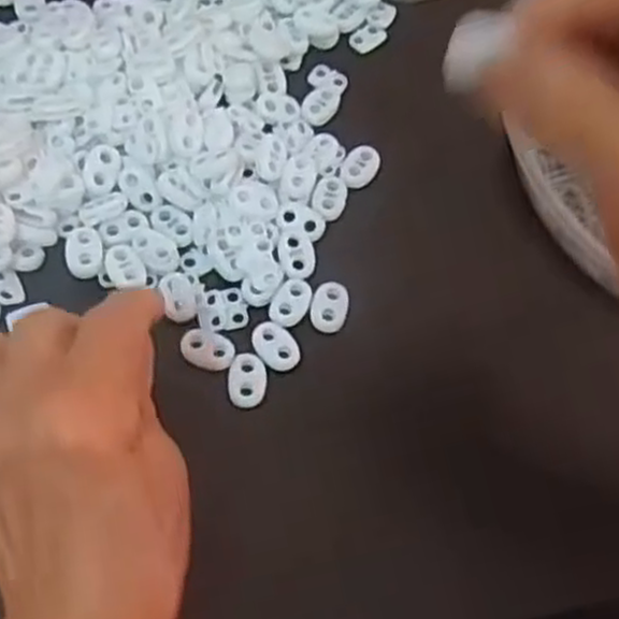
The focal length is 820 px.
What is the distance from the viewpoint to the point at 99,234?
350mm

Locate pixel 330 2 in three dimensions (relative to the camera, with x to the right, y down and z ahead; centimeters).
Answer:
(1.0, -15.3, 41.6)

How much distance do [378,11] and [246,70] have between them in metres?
0.084

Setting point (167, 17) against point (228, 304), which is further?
point (167, 17)

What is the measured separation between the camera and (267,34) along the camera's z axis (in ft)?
1.326

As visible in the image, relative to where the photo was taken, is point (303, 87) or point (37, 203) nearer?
point (37, 203)

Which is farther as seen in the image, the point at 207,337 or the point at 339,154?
the point at 339,154

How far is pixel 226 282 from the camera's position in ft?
1.155

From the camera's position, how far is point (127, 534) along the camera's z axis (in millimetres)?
226

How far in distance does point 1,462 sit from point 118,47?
229 mm

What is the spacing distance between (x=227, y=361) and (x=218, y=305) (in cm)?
2.8

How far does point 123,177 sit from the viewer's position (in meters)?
0.362

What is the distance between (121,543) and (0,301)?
15.1cm

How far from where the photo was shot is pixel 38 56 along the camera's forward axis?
380 millimetres

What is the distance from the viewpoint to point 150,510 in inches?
9.14

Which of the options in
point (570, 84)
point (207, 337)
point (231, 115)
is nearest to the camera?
point (570, 84)

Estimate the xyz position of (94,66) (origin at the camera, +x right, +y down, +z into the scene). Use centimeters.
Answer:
(-9.9, -11.2, 37.8)

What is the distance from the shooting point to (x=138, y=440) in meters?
0.236

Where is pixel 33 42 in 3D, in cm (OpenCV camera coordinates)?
(-13.0, -12.5, 38.4)

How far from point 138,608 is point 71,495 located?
3.9 cm

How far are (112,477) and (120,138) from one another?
0.189m

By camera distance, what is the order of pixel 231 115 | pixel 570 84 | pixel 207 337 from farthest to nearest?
pixel 231 115 → pixel 207 337 → pixel 570 84

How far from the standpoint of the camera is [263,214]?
1.181 feet
